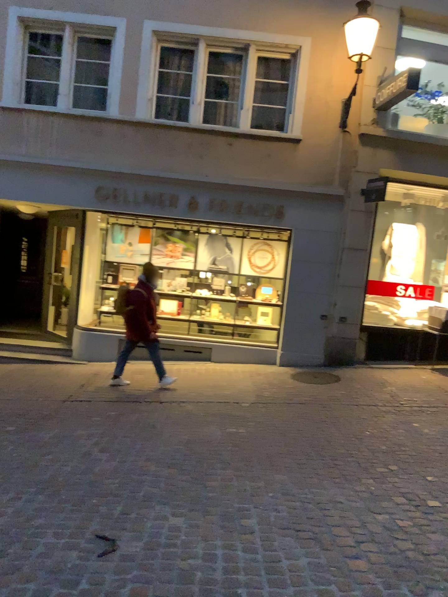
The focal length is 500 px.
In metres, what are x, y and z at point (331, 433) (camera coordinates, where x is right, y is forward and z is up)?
(1.03, 4.72, -1.35)

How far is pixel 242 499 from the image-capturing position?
3.23 metres

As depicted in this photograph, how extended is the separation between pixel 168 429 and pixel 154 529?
2.01m

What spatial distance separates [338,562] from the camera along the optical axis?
2523 mm

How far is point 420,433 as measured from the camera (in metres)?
4.78

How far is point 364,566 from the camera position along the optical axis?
248 centimetres

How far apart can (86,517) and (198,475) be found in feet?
3.11

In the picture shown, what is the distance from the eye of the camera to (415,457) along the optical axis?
13.5 ft

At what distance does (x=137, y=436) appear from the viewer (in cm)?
452

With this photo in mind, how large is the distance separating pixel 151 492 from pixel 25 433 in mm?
1815

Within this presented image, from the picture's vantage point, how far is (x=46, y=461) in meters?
3.81

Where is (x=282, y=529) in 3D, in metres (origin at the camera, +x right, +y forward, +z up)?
(0.34, 2.83, -1.36)

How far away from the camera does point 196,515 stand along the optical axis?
2975 millimetres

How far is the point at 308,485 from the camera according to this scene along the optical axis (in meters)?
3.50

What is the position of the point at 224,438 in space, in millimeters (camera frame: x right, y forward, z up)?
(8, 4547, -1342)
